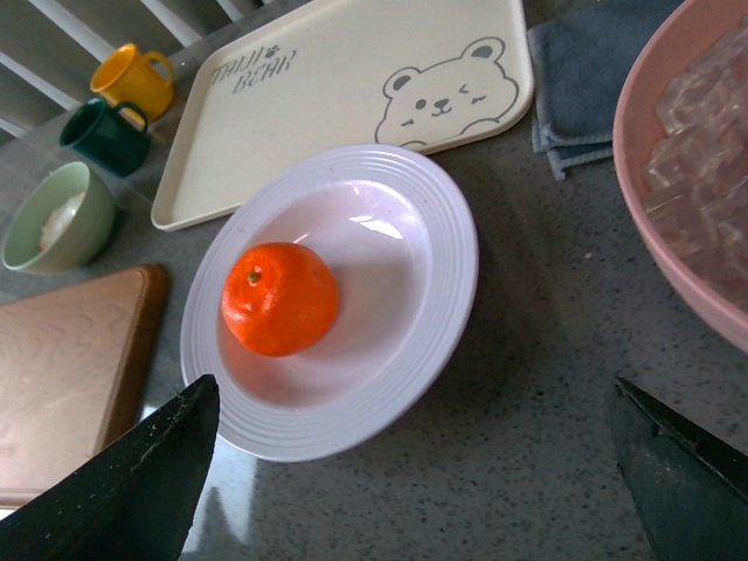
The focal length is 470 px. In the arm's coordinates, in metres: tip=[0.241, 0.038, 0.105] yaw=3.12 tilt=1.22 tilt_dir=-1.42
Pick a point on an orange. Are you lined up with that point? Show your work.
Orange: pixel (282, 298)
Where the gripper would land if lowered straight down: (531, 522)
Error right in the picture ≈ -0.110 m
Error up in the picture ≈ 0.117 m
Picture right, in the arm's axes = (cos(yaw), sin(yaw)) = (cos(3.12), sin(3.12)) = (-1.000, 0.022)
Picture up, in the arm's axes = (-sin(yaw), cos(yaw)) = (-0.022, -1.000)
Move = error right * picture right + error up * picture up = -0.110 * (-1.000, 0.022) + 0.117 * (-0.022, -1.000) = (0.107, -0.119) m
Goal = tip + move = (0.241, 0.038) + (0.107, -0.119) = (0.348, -0.081) m
Distance to move = sqrt(0.107^2 + (-0.119)^2) = 0.160 m
Lined up (within 0.02 m)? 0.160 >= 0.02, so no
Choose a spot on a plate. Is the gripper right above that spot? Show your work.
Plate: pixel (438, 286)
Where the gripper would land if lowered straight down: (531, 522)
Error right in the picture ≈ -0.022 m
Error up in the picture ≈ 0.116 m
Picture right, in the arm's axes = (cos(yaw), sin(yaw)) = (cos(3.12), sin(3.12)) = (-1.000, 0.022)
Picture up, in the arm's axes = (-sin(yaw), cos(yaw)) = (-0.022, -1.000)
Move = error right * picture right + error up * picture up = -0.022 * (-1.000, 0.022) + 0.116 * (-0.022, -1.000) = (0.019, -0.116) m
Goal = tip + move = (0.241, 0.038) + (0.019, -0.116) = (0.260, -0.078) m
Distance to move = sqrt(0.019^2 + (-0.116)^2) = 0.118 m
Lined up (within 0.02 m)? 0.118 >= 0.02, so no
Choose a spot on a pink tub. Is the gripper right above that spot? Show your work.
Pink tub: pixel (690, 175)
Where the gripper would land if lowered straight down: (531, 522)
Error right in the picture ≈ 0.098 m
Error up in the picture ≈ 0.107 m
Picture right, in the arm's axes = (cos(yaw), sin(yaw)) = (cos(3.12), sin(3.12)) = (-1.000, 0.022)
Picture up, in the arm's axes = (-sin(yaw), cos(yaw)) = (-0.022, -1.000)
Move = error right * picture right + error up * picture up = 0.098 * (-1.000, 0.022) + 0.107 * (-0.022, -1.000) = (-0.100, -0.105) m
Goal = tip + move = (0.241, 0.038) + (-0.100, -0.105) = (0.141, -0.067) m
Distance to move = sqrt((-0.100)^2 + (-0.105)^2) = 0.145 m
Lined up (within 0.02 m)? 0.145 >= 0.02, so no
